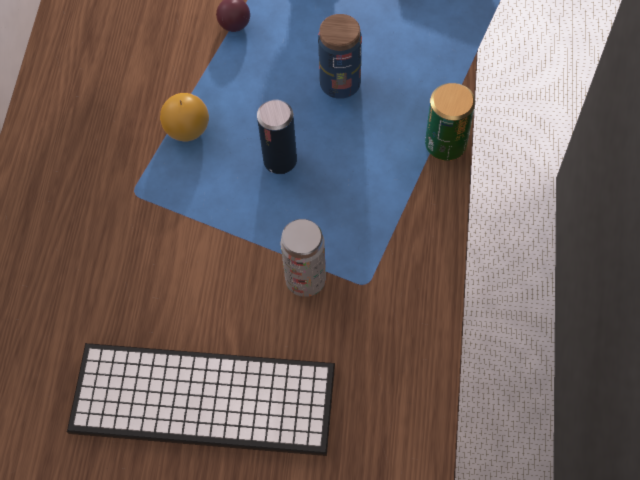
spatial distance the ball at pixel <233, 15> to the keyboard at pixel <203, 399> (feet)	2.1
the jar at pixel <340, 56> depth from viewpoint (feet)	5.0
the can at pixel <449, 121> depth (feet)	4.8
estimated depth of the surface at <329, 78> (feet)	5.2
